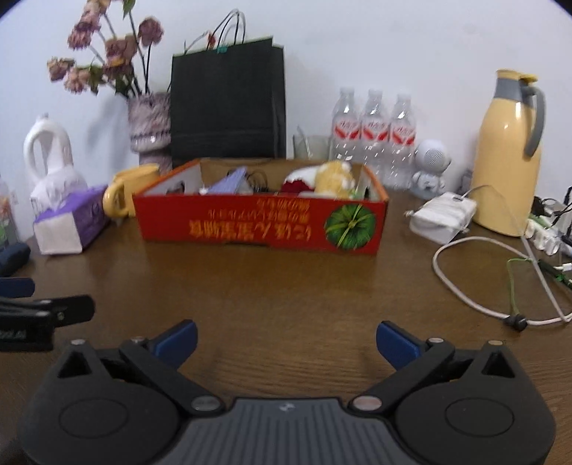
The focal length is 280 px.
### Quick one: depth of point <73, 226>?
roughly 31.0 centimeters

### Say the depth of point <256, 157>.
roughly 55.5 centimeters

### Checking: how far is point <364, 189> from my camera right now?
roughly 44.3 centimeters

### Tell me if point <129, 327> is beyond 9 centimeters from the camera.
yep

